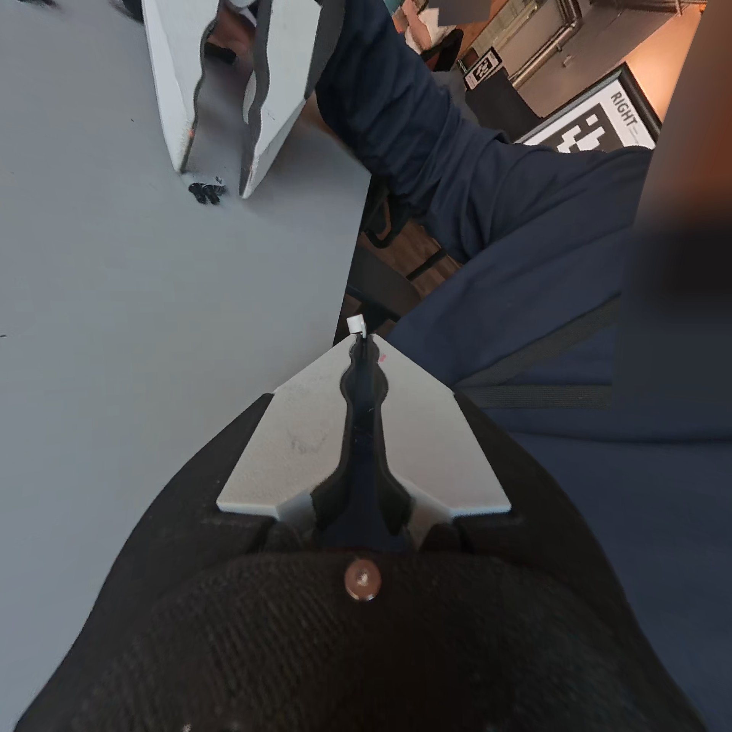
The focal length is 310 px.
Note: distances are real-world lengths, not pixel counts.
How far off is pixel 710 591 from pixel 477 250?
0.36m

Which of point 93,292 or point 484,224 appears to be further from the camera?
point 484,224

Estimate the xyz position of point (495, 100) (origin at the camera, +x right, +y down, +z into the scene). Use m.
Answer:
(0.465, -0.950, 1.099)

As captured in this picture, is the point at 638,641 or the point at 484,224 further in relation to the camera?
the point at 484,224

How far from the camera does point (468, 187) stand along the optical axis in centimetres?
36.3

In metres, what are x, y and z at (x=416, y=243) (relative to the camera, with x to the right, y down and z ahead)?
(0.375, -0.908, 2.283)

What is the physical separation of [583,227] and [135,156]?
330 mm

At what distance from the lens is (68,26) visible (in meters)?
0.16

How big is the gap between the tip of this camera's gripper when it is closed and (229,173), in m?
0.15

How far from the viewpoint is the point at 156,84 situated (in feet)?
0.47

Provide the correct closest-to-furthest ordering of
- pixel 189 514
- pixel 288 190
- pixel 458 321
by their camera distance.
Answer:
pixel 189 514 < pixel 288 190 < pixel 458 321

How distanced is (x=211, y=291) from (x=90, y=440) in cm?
8.3

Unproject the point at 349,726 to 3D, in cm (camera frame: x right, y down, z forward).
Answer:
(-0.2, 4.3, 3.7)

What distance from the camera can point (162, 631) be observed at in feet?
0.15

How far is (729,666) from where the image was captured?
0.383 feet

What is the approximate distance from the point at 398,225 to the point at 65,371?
1201 millimetres

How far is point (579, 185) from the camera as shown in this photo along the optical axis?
0.29 meters

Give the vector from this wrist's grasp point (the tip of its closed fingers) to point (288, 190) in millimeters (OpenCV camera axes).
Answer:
(-61, -122, 88)

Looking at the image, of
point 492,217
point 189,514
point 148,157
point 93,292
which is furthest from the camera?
point 492,217

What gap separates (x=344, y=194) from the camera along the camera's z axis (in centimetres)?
30.8

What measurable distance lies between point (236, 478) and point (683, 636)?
0.19 meters

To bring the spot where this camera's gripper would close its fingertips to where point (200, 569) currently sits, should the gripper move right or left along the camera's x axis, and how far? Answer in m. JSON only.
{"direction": "left", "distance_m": 0.029}

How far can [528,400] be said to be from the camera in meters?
0.21

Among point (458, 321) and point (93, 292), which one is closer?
point (93, 292)

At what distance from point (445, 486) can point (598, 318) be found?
221 millimetres

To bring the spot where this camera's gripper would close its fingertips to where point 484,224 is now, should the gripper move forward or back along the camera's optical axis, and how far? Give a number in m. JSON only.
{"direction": "forward", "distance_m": 0.209}

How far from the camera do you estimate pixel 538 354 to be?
0.738 ft
